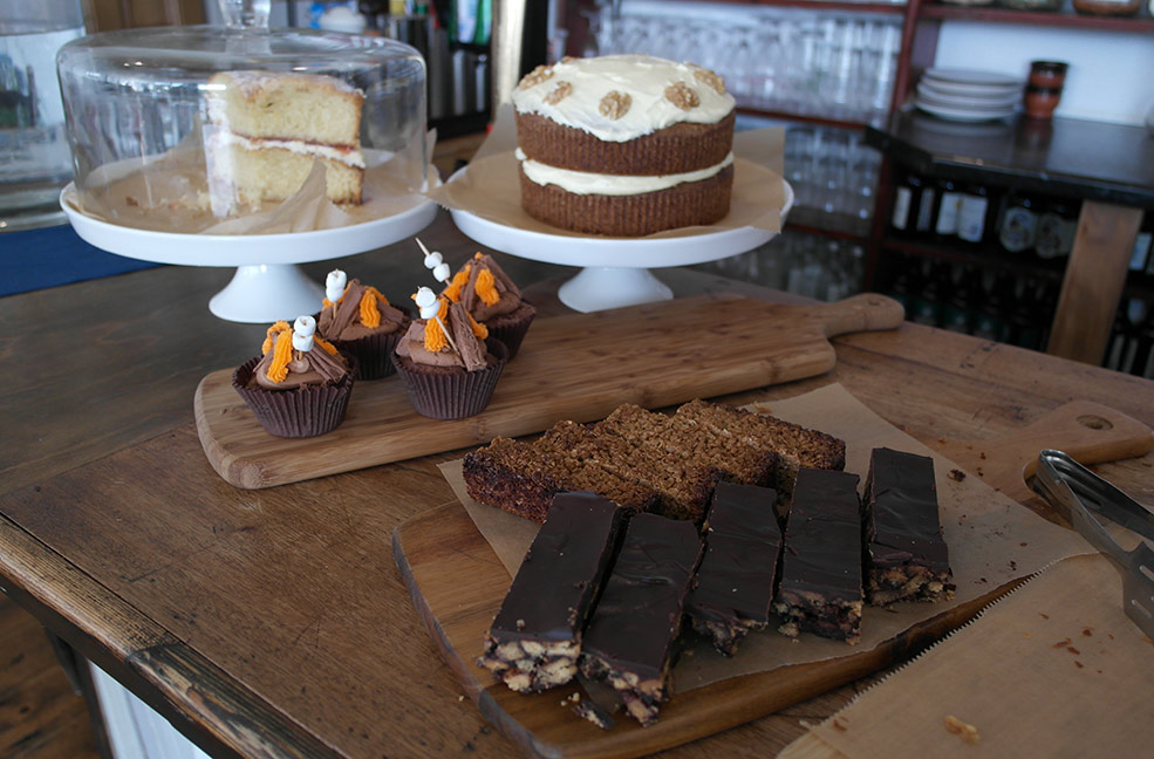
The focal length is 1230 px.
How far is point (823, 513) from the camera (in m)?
0.759
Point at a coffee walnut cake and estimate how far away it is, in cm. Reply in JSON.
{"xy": [625, 144], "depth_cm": 103.9}
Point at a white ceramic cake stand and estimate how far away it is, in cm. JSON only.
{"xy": [253, 258], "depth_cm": 97.4}
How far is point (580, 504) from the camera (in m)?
0.746
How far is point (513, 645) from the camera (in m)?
0.671
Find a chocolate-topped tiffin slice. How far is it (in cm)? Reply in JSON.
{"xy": [642, 613], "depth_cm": 68.1}
